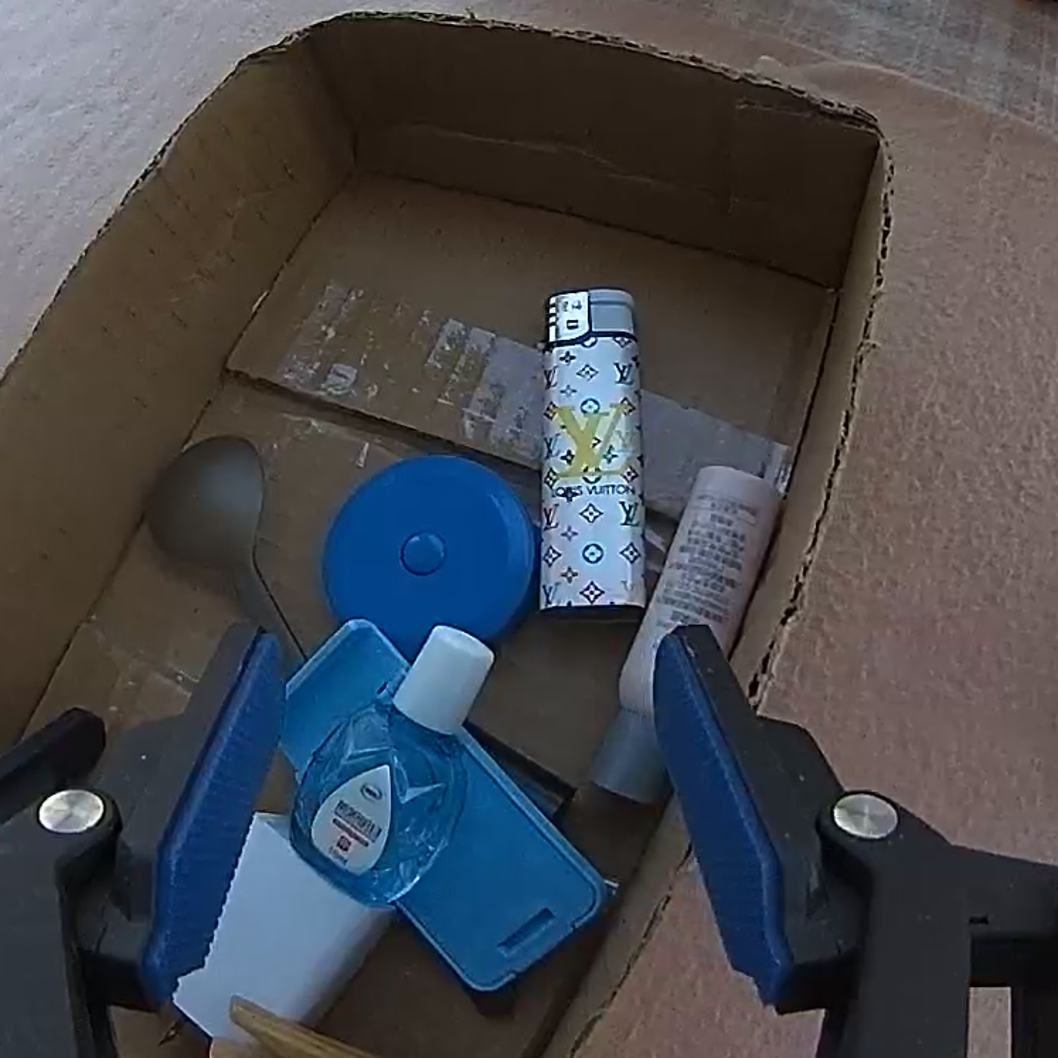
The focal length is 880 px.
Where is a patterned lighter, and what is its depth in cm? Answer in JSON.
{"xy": [591, 499], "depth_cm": 19.0}
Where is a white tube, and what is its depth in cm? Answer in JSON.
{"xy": [711, 570], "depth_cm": 17.1}
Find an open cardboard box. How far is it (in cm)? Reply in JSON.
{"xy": [10, 428], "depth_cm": 18.7}
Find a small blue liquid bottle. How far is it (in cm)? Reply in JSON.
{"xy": [378, 796], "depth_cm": 14.9}
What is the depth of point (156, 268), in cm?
21.6
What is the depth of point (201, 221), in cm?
22.5
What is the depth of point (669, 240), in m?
0.234
